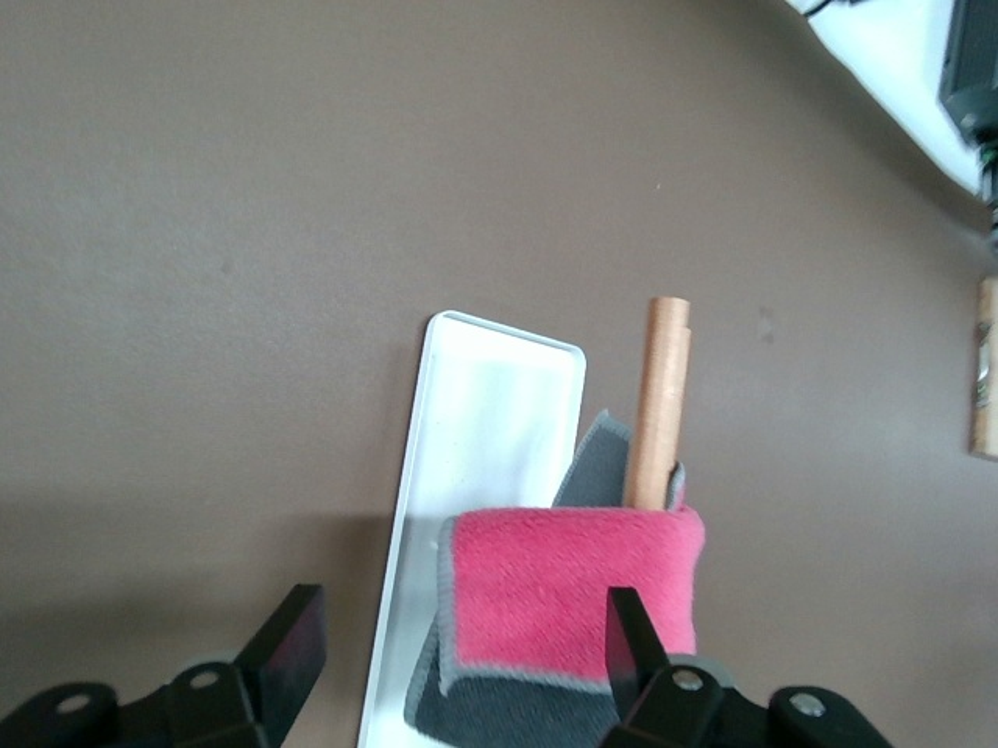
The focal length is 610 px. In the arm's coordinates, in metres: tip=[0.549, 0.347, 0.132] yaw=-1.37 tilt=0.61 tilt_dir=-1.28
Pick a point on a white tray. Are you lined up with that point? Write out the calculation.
White tray: at (493, 424)
Going straight down, the gripper lands at: (310, 510)
Error right in the picture ≈ 0.103 m
Error up in the picture ≈ 0.031 m
Picture right, in the arm's axes = (cos(yaw), sin(yaw)) = (cos(-1.37), sin(-1.37)) = (0.199, -0.980)
Picture up, in the arm's axes = (-sin(yaw), cos(yaw)) = (0.980, 0.199)
Move = error right · picture right + error up · picture up = 0.103 · (0.199, -0.980) + 0.031 · (0.980, 0.199) = (0.051, -0.095) m
New position = tip + move = (0.549, 0.347) + (0.051, -0.095) = (0.600, 0.252) m
Length of the move = √(0.051² + (-0.095)²) = 0.108 m
Lined up (within 0.02 m)? 0.108 ≥ 0.02, so no
